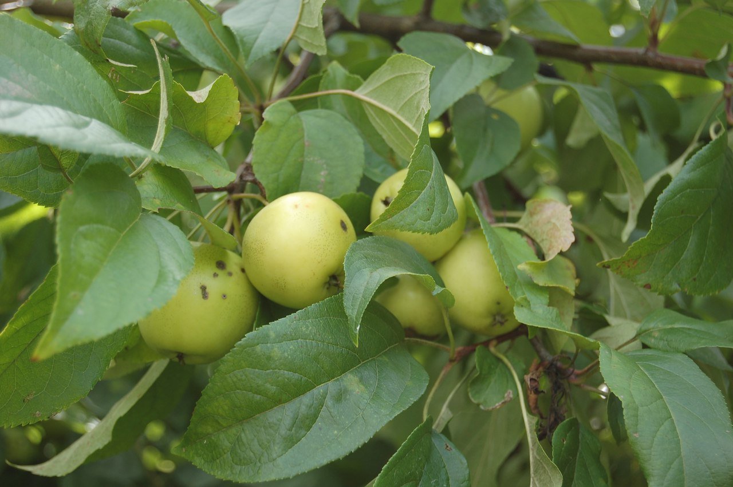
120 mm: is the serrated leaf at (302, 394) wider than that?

nope

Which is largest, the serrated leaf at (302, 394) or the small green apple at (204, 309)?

the serrated leaf

